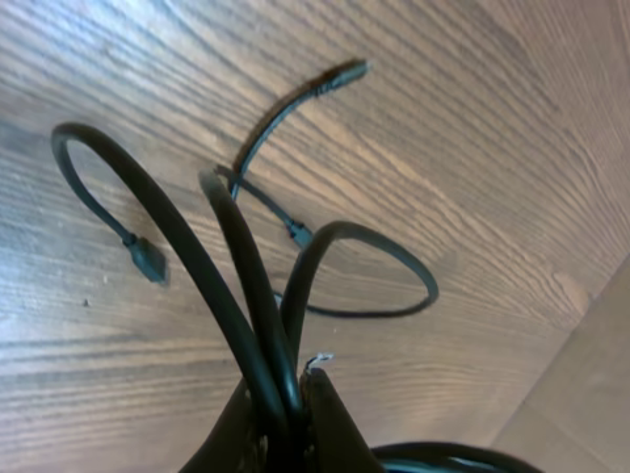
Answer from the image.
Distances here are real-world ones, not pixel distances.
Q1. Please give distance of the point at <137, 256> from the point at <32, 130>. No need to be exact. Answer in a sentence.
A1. The distance from the point at <137, 256> to the point at <32, 130> is 78 mm.

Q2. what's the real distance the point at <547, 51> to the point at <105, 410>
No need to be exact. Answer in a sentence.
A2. The point at <547, 51> and the point at <105, 410> sit about 417 mm from each other.

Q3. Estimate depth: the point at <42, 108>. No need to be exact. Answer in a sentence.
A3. Relative to the camera, the point at <42, 108> sits at a depth of 167 mm.

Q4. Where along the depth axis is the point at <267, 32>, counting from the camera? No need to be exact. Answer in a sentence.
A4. Along the camera's viewing axis, the point at <267, 32> is 207 mm out.

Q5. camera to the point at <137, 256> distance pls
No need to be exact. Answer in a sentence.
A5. Along the camera's viewing axis, the point at <137, 256> is 220 mm out.

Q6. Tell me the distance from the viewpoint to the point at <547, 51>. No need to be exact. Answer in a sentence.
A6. The point at <547, 51> has a depth from the camera of 349 mm.

